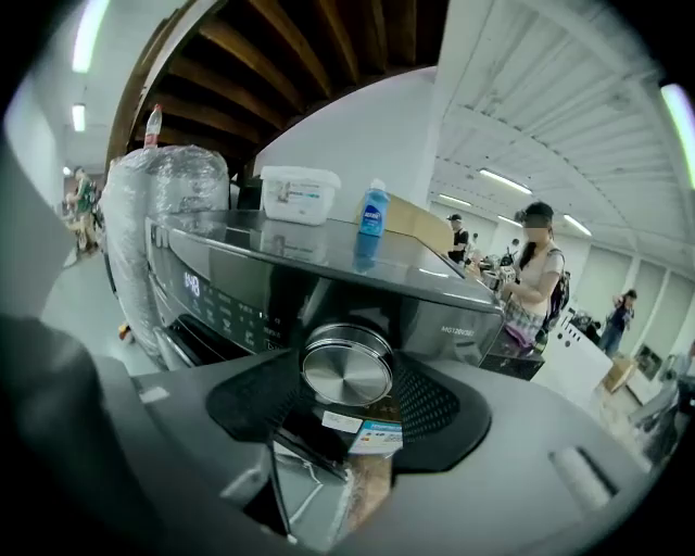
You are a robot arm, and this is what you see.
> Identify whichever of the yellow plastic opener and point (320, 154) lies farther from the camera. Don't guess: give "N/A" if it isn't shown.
N/A
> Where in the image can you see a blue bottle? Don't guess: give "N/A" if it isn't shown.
(374, 209)
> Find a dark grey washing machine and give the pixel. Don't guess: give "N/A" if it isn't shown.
(272, 272)
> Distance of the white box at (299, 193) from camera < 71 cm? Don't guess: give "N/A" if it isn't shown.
yes
